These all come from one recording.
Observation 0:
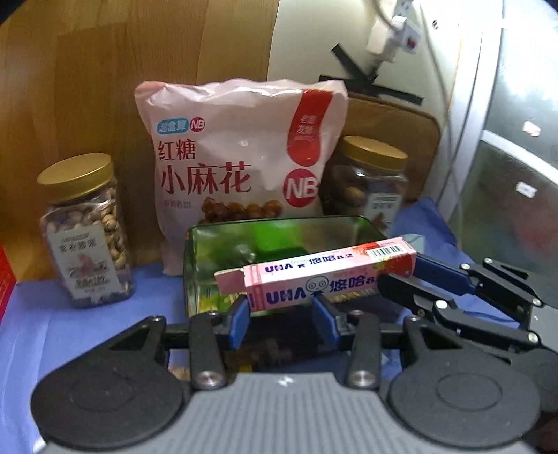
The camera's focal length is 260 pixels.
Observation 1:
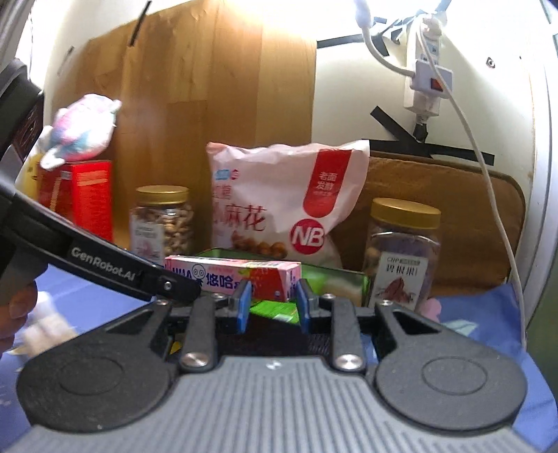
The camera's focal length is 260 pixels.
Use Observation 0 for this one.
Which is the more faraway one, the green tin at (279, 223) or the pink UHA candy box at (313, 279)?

The green tin.

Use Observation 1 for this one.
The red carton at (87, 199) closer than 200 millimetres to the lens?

No.

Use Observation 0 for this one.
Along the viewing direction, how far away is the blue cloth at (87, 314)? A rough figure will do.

Approx. 224 millimetres.

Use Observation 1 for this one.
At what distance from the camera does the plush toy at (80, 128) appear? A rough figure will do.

Approx. 356 millimetres.

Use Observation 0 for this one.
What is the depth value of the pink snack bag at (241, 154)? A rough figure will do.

Approx. 249 millimetres.

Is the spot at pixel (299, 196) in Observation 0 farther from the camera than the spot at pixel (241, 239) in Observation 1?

No.

